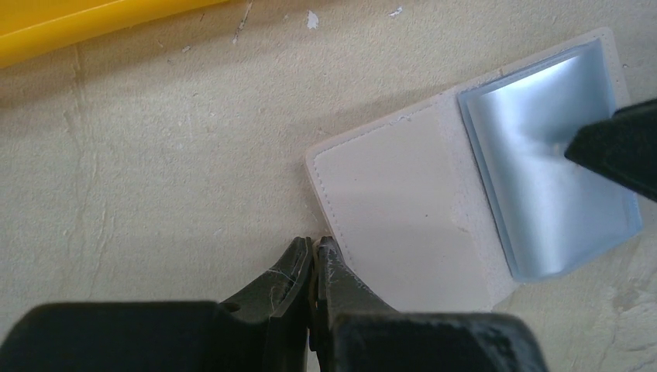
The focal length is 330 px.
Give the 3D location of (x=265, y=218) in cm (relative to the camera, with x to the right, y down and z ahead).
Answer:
(-3.0, 1.3, 14.9)

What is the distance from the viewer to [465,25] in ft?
0.486

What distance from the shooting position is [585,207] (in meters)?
0.150

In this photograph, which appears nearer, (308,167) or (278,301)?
(278,301)

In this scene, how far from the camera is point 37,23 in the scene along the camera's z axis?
98mm

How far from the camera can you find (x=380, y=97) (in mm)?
148

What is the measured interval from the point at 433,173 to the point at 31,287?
0.592 feet

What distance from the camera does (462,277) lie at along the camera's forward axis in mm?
157

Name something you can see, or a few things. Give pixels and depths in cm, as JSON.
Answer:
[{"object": "card holder", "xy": [403, 201], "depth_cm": 14.8}]

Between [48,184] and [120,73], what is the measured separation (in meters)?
0.055

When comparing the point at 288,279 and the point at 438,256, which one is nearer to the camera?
the point at 288,279

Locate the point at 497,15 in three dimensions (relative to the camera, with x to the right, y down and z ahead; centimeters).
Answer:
(7.4, -7.9, 14.9)

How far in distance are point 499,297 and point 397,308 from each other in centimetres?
5.3

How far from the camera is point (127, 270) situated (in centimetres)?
14.4

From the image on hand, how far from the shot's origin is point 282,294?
0.269 feet

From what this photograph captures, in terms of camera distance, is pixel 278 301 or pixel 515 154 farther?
pixel 515 154

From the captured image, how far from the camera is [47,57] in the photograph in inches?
5.09
